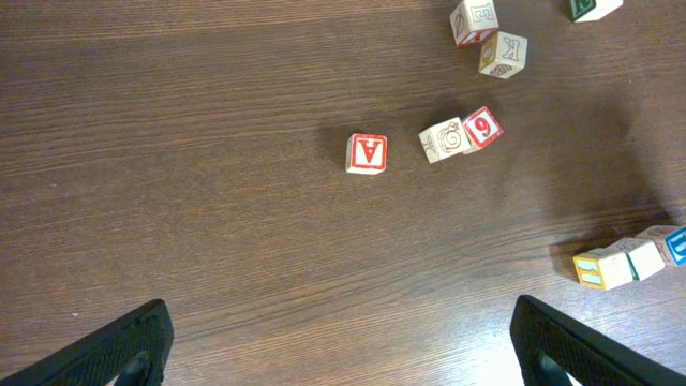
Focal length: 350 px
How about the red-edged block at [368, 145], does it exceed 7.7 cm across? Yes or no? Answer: No.
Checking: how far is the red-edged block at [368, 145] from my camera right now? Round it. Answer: I'd estimate 29 cm.
